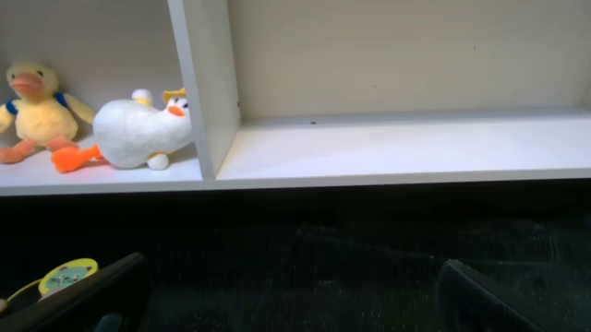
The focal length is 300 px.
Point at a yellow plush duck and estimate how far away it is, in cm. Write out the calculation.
Pixel: (46, 123)
Edge pixels: (47, 67), (47, 148)
Span in the image = 148 − 67 = 81 px
Real span ≈ 10.6 cm
Depth = focal length × real span ÷ span in the image = 300 × 10.6 ÷ 81 = 39.3 cm
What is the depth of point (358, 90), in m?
0.46
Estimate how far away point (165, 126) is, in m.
0.32
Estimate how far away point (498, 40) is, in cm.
42.5
